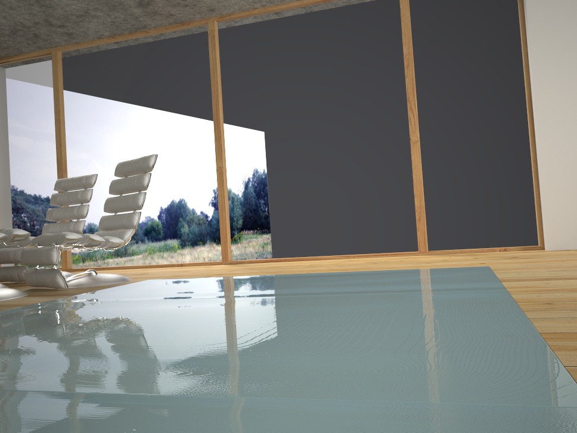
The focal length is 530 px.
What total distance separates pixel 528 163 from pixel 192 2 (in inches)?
130

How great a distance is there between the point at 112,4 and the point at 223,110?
4.50 feet

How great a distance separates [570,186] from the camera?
4.16m

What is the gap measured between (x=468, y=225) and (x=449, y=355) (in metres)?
3.48

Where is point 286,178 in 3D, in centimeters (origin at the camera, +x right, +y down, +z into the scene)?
(-2, -37, 501)

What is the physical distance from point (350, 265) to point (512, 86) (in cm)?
207

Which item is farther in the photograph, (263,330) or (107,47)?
(107,47)

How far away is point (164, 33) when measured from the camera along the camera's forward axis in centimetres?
540

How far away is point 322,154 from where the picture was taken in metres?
4.91

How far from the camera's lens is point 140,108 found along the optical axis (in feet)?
18.0

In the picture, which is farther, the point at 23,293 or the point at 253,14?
the point at 253,14

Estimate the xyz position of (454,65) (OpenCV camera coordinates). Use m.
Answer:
(1.45, -1.31, 4.56)

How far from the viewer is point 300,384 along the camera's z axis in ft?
3.64

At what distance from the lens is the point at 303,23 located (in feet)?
16.3

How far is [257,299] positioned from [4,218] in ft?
16.1

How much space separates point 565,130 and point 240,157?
285 cm

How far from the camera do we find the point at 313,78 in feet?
16.2

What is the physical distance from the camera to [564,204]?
13.7ft

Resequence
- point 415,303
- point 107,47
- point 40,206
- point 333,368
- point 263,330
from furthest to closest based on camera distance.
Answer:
point 40,206 → point 107,47 → point 415,303 → point 263,330 → point 333,368

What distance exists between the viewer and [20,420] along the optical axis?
3.31 ft

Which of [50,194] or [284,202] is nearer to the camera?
[284,202]

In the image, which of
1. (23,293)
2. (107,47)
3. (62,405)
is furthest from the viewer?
(107,47)

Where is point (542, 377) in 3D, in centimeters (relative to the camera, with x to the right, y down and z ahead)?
(50, 32, 104)
